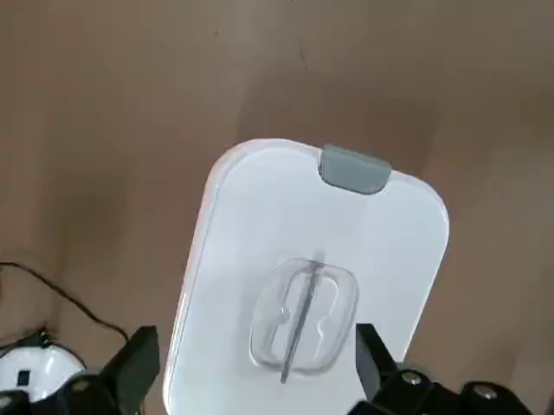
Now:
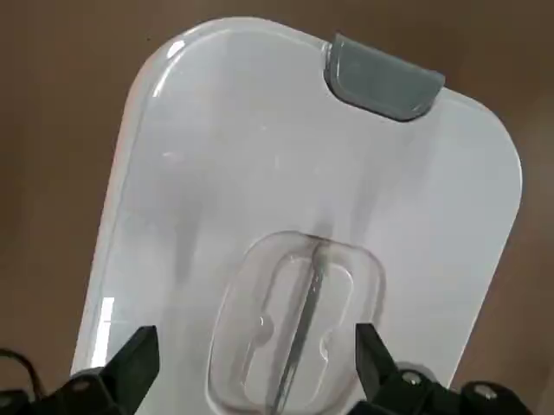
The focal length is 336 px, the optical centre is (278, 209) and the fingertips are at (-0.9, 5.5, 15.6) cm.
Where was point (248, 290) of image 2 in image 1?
[274, 292]
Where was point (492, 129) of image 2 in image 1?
[425, 196]
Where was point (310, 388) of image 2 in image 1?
[311, 352]
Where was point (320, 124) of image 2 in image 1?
[317, 197]
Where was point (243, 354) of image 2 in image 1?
[271, 330]
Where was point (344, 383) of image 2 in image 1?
[333, 351]
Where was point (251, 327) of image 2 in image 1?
[276, 314]
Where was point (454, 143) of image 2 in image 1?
[401, 205]
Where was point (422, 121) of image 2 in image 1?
[379, 194]
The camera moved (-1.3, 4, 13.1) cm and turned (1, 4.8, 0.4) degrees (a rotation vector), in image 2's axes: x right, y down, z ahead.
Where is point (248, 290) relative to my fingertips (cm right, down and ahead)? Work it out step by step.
Match in image 1: (274, 292)
Lens distortion: small
Without the rotation = (274, 292) rotated by (-1, -4.8, -0.4) degrees = (246, 299)
Parallax in y = 299 - 290 = 9 px, too small to triangulate
Estimated depth ≈ 19.0 cm
Right of the camera = (x - centre x) × depth / focal length = (248 - 278) × 19.0 / 336 = -1.7 cm
Down from the camera = (y - centre y) × depth / focal length = (290 - 209) × 19.0 / 336 = 4.6 cm
From the fingertips = (right, down, depth) - fingertips = (-1.7, 4.6, 19.0) - (-0.9, 5.5, 15.6) = (-0.8, -0.9, 3.4) cm
Between the fingers? no
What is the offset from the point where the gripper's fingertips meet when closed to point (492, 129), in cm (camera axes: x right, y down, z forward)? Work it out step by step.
Match in image 1: (425, 196)
Lens distortion: small
Without the rotation = (425, 196) rotated by (-1, -4.8, -0.4) degrees = (392, 201)
Parallax in x = 392 - 492 = -100 px
Pixels from centre = 392 - 278 = 114 px
Depth = (focal length × move right - pixels from centre × move ahead) / parallax = (336 × (-1.3) - 114 × 13.1) / (-100) = (-436.8 - 1493.4) / (-100) = -1930.2 / (-100) = 19.3 cm
Right of the camera = (x - centre x) × depth / focal length = (492 - 278) × 19.3 / 336 = 12.3 cm
Down from the camera = (y - centre y) × depth / focal length = (129 - 209) × 19.3 / 336 = -4.6 cm
From the fingertips = (right, down, depth) - fingertips = (12.3, -4.6, 19.3) - (-0.9, 5.5, 15.6) = (13.2, -10.1, 3.7) cm
Between the fingers? no
